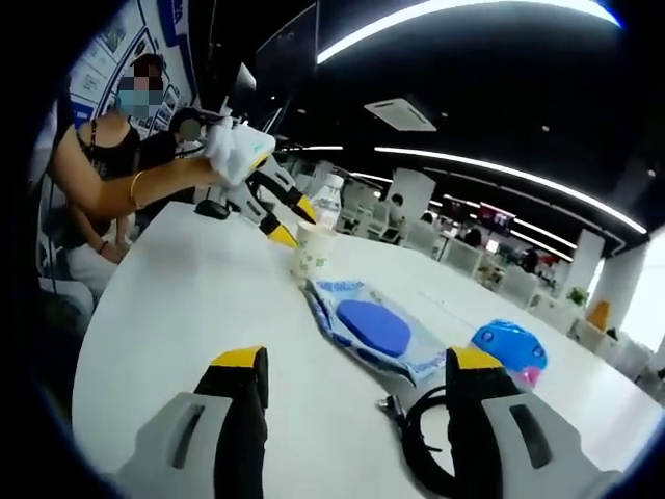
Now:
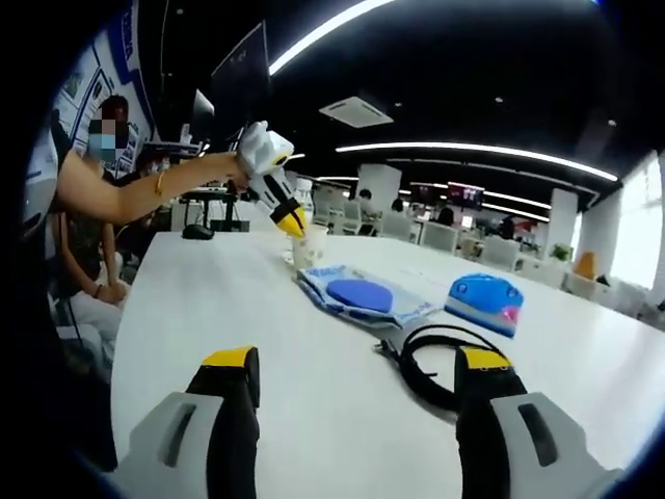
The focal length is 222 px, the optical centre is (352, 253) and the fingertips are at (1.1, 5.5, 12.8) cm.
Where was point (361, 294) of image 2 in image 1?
[374, 326]
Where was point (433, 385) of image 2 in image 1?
[434, 467]
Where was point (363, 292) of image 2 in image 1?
[377, 324]
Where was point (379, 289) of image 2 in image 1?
[396, 322]
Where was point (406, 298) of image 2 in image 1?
[425, 341]
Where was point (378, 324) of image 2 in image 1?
[388, 373]
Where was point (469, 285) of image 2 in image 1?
[495, 334]
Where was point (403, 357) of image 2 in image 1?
[409, 421]
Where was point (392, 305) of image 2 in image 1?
[407, 347]
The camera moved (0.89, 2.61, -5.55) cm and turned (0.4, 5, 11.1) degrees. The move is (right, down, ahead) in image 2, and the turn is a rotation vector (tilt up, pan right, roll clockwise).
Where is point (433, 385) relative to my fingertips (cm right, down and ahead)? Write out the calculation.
In image 1: (434, 467)
Lens distortion: too large to triangulate
Depth by eye: about 14.8 cm
Right of the camera: about 6.5 cm
Down from the camera: about 10.6 cm
Offset = (right, down, depth) - fingertips = (6.5, 10.6, 14.8) - (1.1, 5.5, 12.8) = (5.4, 5.1, 2.0) cm
Between the fingers? no
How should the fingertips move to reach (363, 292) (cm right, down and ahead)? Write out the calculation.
In image 1: (377, 324)
Lens distortion: small
With the camera's turn undone = (377, 324) rotated by (-0.4, -5, -11.1) degrees = (371, 321)
Disparity in y = 321 - 292 = 29 px
Pixels from centre = 321 - 253 = 68 px
Depth = (focal length * move down - pixels from centre * move ahead) / disparity = (222 * 2.61 - 68 * (-5.55)) / 29 = (579.42 - (-377.4)) / 29 = 956.82 / 29 = 33.0 cm
Right of the camera = (x - centre x) * depth / focal length = (363 - 352) * 33.0 / 222 = 1.6 cm
Down from the camera = (y - centre y) * depth / focal length = (292 - 253) * 33.0 / 222 = 5.8 cm
Offset = (right, down, depth) - fingertips = (1.6, 5.8, 33.0) - (1.1, 5.5, 12.8) = (0.5, 0.3, 20.2) cm
Between the fingers? no
